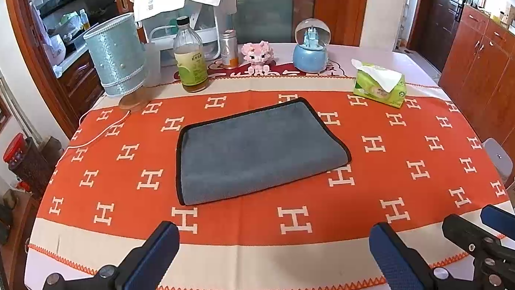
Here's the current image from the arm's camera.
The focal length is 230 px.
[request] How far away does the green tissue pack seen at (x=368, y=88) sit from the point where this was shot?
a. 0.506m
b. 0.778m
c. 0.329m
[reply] a. 0.506m
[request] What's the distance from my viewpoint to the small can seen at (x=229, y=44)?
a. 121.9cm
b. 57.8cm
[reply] b. 57.8cm
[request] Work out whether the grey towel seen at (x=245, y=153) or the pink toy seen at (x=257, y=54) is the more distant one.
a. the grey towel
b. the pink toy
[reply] b. the pink toy
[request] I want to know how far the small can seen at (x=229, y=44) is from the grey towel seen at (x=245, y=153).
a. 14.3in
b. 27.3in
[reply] a. 14.3in
